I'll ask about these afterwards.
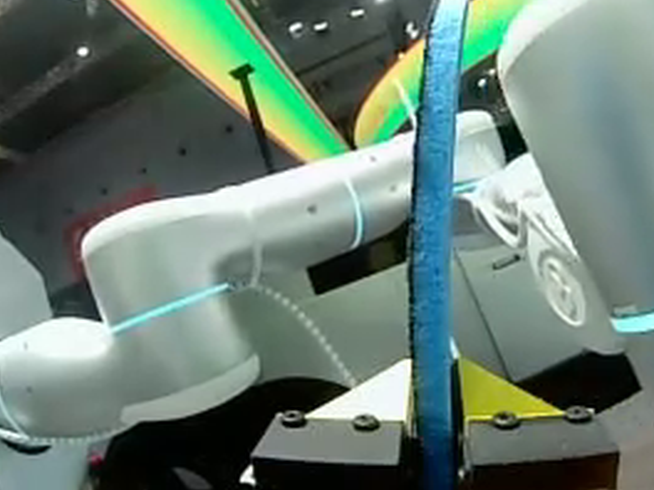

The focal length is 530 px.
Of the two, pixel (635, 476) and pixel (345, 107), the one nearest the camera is pixel (635, 476).
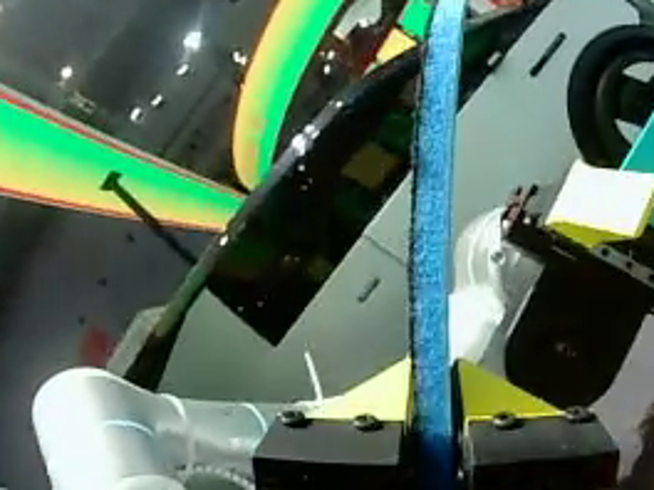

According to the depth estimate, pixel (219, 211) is 26 feet from the camera.
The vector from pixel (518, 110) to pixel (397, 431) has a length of 9 feet.
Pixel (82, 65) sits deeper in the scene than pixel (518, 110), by 11 feet.
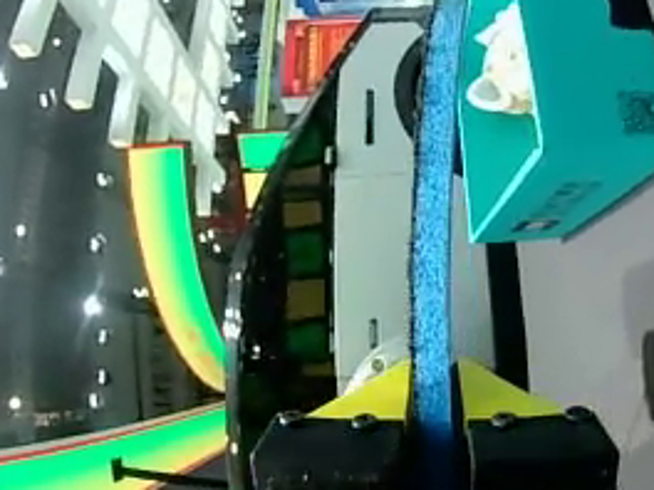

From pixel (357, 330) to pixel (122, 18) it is 21 feet.
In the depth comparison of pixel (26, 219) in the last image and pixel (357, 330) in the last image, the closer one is pixel (357, 330) in the last image.
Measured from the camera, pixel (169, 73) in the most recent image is 24 feet away.
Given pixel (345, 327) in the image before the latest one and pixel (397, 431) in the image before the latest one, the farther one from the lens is pixel (345, 327) in the image before the latest one.
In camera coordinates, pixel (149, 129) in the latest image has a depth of 24 feet.
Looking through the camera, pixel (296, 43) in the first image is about 24 feet away.
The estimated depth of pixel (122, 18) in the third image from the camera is 22 feet.
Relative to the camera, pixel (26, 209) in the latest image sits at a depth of 19 feet.
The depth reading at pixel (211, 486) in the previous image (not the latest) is 9 feet.
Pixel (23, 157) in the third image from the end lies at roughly 26 feet from the camera.
